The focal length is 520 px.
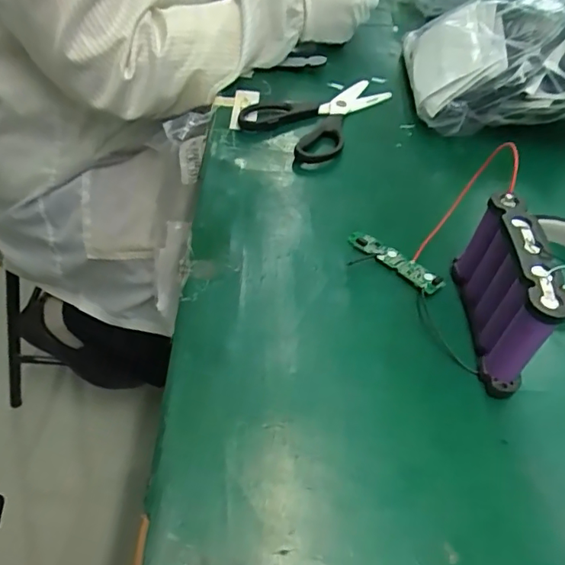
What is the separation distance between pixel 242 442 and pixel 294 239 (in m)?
0.176

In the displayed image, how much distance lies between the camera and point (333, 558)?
0.262 m

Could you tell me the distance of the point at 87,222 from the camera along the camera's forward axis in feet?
2.363

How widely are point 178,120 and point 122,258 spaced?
275 millimetres

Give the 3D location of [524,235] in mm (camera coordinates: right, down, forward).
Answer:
(152, -30, 329)

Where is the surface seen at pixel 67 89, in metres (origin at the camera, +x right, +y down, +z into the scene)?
(-0.225, -0.202, 0.545)

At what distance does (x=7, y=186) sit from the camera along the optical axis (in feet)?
2.306

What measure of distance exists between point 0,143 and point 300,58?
15.69 inches

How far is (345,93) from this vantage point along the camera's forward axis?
1.923 ft

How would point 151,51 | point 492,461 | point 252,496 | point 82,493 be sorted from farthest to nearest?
1. point 82,493
2. point 151,51
3. point 492,461
4. point 252,496

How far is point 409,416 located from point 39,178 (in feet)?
1.917

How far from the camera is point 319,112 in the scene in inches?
22.54

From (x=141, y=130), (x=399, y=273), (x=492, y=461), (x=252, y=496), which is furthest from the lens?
(x=141, y=130)

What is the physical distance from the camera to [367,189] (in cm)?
48.7

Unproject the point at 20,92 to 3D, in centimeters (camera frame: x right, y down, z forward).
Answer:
(-31.9, -23.1, 63.5)

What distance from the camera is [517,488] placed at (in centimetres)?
29.9

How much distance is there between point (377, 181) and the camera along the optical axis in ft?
1.629

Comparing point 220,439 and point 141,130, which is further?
point 141,130

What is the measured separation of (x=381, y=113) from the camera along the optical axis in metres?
0.588

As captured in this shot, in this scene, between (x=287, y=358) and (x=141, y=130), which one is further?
(x=141, y=130)

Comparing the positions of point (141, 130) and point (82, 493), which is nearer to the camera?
point (141, 130)

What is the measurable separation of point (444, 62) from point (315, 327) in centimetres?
33.7

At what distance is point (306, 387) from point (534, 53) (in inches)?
16.26
